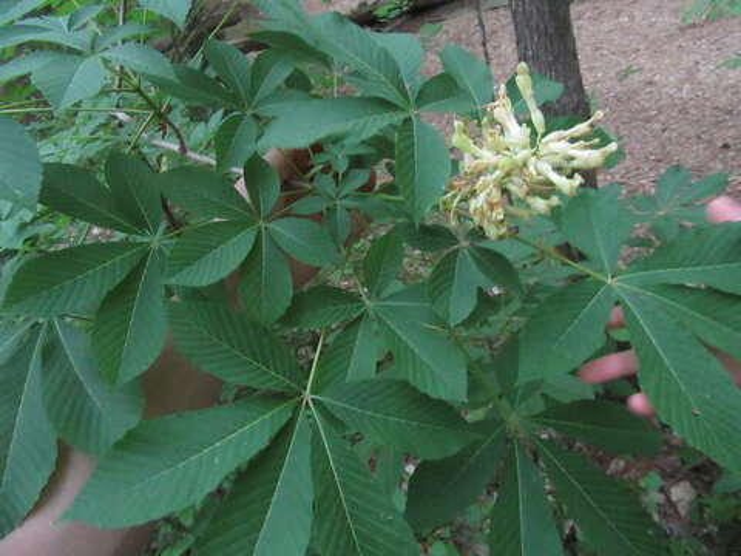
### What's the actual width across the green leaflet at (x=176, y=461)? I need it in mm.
Approx. 41 millimeters.

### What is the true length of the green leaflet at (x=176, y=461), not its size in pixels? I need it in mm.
Approx. 118 millimeters.

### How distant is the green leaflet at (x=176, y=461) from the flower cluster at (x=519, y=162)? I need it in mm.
Approx. 228 millimeters.

